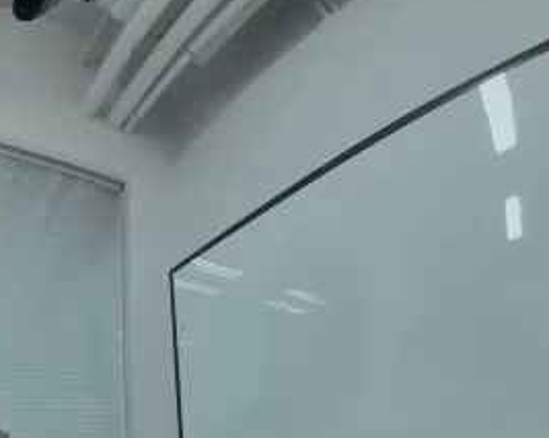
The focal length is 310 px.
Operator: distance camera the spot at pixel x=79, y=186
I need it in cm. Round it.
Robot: 130 centimeters
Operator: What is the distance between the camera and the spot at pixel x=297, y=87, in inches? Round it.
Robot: 55 inches
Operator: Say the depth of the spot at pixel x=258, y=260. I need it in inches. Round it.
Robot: 31 inches
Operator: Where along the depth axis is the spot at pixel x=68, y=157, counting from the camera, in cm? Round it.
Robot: 129 centimeters
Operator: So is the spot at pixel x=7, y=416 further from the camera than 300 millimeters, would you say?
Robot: yes
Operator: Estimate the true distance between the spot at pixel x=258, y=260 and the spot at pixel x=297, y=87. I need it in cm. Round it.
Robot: 91 centimeters
